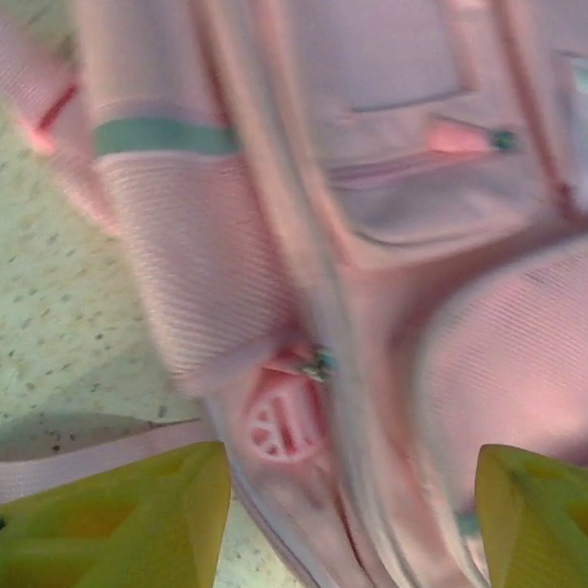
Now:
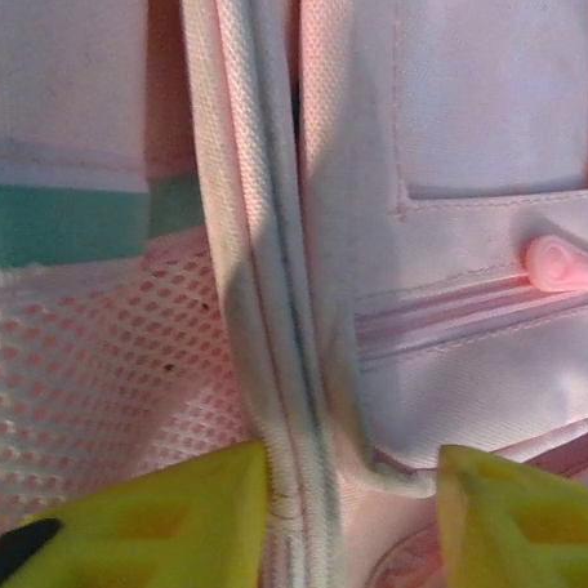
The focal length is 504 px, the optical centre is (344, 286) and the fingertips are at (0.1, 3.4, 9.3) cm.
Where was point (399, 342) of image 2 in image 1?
[359, 185]
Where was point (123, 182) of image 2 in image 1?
[205, 117]
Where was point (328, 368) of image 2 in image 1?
[317, 194]
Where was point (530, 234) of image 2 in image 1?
[433, 124]
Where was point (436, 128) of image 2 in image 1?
[358, 74]
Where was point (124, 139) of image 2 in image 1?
[202, 100]
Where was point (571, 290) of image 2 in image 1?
[468, 151]
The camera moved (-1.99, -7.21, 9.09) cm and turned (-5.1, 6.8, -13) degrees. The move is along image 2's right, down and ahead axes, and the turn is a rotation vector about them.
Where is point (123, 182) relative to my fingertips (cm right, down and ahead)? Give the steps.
In image 1: (205, 117)
Lens distortion: small
Without the rotation = (205, 117) rotated by (5.1, -6.8, 13) degrees = (183, 22)
Disparity in y = 22 - 182 = -160 px
Pixels from centre = 22 - 286 = -264 px
Depth = (focal length × move down - pixels from centre × move ahead) / disparity = (504 × (-7.21) - (-264) × 9.09) / (-160) = (-3633.84 - (-2399.76)) / (-160) = -1234.08 / (-160) = 7.7 cm
Right of the camera = (x - centre x) × depth / focal length = (123 - 344) × 7.7 / 504 = -3.4 cm
Down from the camera = (y - centre y) × depth / focal length = (182 - 286) × 7.7 / 504 = -1.6 cm
From the fingertips = (right, down, depth) - fingertips = (-3.4, -1.6, 7.7) - (0.1, 3.4, 9.3) = (-3.5, -5.0, -1.6) cm
Between the fingers? no
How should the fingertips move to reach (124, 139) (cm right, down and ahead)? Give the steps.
In image 1: (202, 100)
Lens distortion: small
Without the rotation = (202, 100) rotated by (5.1, -6.8, 13) degrees = (183, 2)
Disparity in y = 2 - 139 = -137 px
Pixels from centre = 2 - 286 = -284 px
Depth = (focal length × move down - pixels from centre × move ahead) / disparity = (504 × (-7.21) - (-284) × 9.09) / (-137) = (-3633.84 - (-2581.56)) / (-137) = -1052.28 / (-137) = 7.7 cm
Right of the camera = (x - centre x) × depth / focal length = (124 - 344) × 7.7 / 504 = -3.4 cm
Down from the camera = (y - centre y) × depth / focal length = (139 - 286) × 7.7 / 504 = -2.2 cm
From the fingertips = (right, down, depth) - fingertips = (-3.4, -2.2, 7.7) - (0.1, 3.4, 9.3) = (-3.5, -5.6, -1.6) cm
Between the fingers? no
